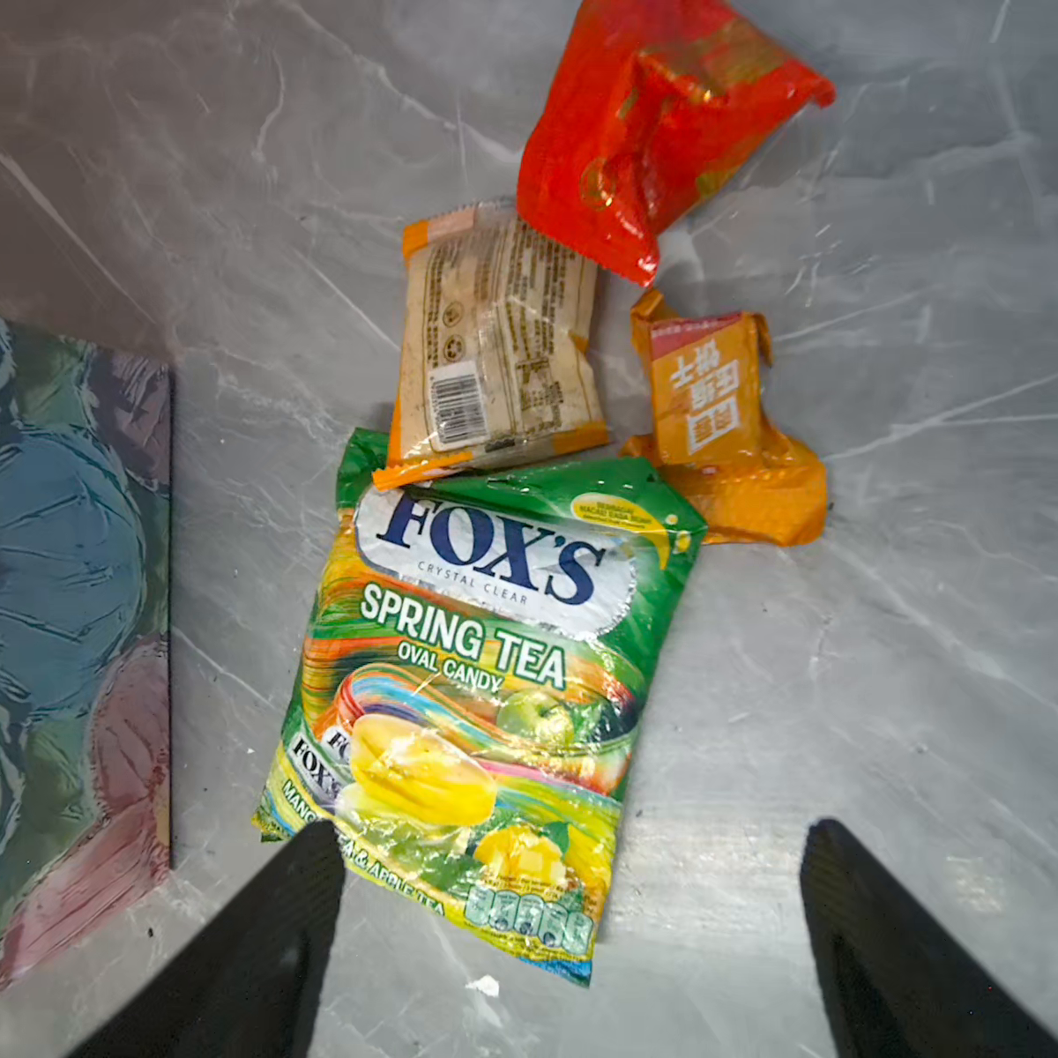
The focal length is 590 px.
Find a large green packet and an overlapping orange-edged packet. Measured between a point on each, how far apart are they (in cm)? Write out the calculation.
Large green packet: at (498, 589), depth ≈ 18.9 cm
Overlapping orange-edged packet: at (740, 468), depth ≈ 18.4 cm
Offset in the image plane ≈ 8.4 cm
Depth offset = 18.9 − 18.4 = 0.5 cm
Total distance = √(offset in the image plane² + depth offset²) = √(8.4² + 0.5²) = 8.4 cm
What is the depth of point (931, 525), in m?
0.179
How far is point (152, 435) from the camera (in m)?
0.246
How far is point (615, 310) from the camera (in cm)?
20.7
